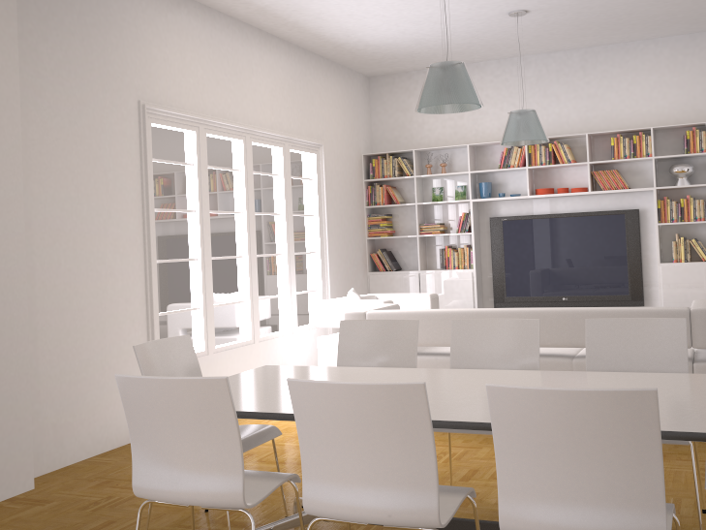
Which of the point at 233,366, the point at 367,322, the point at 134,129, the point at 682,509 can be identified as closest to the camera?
the point at 682,509

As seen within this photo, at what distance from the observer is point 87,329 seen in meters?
5.81

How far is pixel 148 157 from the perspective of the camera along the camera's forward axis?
21.3 feet

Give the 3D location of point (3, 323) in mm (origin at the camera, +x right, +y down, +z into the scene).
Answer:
(-2009, 335, 4864)

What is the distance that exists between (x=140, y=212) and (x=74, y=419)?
5.28 feet

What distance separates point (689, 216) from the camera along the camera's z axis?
9.29 meters

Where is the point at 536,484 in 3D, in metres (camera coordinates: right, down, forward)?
(0.54, 0.65, 2.59)

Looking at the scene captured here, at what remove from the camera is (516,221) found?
10106 millimetres

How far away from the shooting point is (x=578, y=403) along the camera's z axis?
2.46 m

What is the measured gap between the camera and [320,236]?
9.38 metres

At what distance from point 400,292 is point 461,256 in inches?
33.9

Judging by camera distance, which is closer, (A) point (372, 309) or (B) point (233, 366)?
(A) point (372, 309)

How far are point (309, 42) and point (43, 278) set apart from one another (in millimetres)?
4488

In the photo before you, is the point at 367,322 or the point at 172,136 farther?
the point at 172,136

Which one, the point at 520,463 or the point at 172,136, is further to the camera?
the point at 172,136

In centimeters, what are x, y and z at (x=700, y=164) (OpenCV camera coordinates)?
(374, -109, 941)

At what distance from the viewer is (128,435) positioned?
6.19 metres

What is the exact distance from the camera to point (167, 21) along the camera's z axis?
6.77m

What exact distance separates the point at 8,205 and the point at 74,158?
894mm

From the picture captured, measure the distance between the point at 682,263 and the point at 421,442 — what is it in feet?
24.0

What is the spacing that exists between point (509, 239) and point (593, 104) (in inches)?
71.3

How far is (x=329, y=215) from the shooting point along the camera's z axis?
962 cm

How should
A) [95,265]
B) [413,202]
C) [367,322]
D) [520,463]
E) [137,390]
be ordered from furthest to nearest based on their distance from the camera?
[413,202], [95,265], [367,322], [137,390], [520,463]
